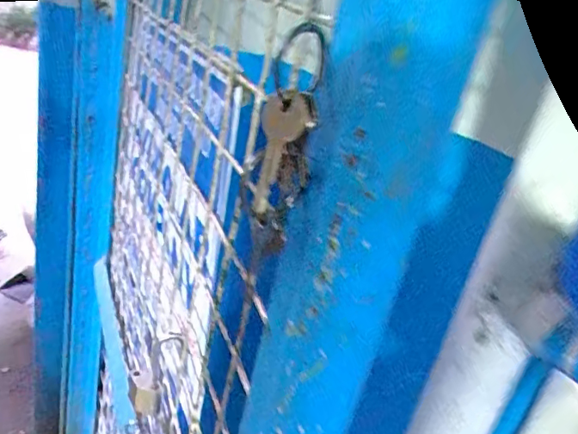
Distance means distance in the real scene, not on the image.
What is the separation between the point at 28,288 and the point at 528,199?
242.4cm

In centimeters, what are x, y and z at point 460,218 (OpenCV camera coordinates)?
(10.2, 0.1, 30.6)

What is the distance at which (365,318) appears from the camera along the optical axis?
0.689 feet

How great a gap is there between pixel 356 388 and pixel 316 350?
1.36 inches

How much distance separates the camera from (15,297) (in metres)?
2.287

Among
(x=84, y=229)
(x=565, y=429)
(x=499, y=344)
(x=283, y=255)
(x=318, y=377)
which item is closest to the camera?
(x=318, y=377)

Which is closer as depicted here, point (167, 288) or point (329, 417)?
point (329, 417)

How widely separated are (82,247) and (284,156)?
3.251 feet

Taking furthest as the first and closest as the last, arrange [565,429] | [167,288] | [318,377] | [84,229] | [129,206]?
[84,229]
[129,206]
[167,288]
[565,429]
[318,377]

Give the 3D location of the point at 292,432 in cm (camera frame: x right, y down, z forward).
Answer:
(0.2, 9.8, 23.3)

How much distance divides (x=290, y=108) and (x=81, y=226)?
0.957 meters

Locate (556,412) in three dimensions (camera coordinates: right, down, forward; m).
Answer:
(0.242, 0.177, 0.465)

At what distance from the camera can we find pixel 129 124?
2.367 feet

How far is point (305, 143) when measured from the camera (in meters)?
0.212

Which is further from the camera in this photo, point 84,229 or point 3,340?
point 3,340

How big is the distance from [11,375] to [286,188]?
2118 mm

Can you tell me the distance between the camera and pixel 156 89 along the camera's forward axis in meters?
0.586

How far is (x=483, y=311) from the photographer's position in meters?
0.297

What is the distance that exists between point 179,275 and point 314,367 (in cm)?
32.3

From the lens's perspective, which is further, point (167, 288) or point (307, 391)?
point (167, 288)

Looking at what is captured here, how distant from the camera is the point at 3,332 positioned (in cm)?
208.8

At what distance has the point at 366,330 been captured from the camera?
0.215m

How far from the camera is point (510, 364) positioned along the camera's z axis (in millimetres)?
302
